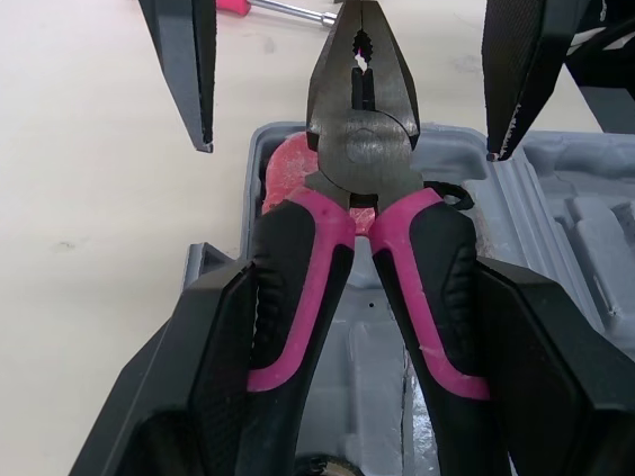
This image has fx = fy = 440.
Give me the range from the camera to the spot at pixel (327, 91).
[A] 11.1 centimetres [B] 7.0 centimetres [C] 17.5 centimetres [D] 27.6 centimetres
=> A
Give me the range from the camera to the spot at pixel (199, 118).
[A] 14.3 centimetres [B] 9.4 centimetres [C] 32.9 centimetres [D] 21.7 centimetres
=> B
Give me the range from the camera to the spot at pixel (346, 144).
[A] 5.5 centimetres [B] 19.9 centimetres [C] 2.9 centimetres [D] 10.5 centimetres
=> D
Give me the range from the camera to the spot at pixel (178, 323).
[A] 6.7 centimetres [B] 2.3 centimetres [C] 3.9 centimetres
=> A
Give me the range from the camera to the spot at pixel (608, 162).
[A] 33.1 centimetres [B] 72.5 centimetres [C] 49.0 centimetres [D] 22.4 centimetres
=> D
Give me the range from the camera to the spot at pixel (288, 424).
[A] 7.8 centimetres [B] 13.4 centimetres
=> A
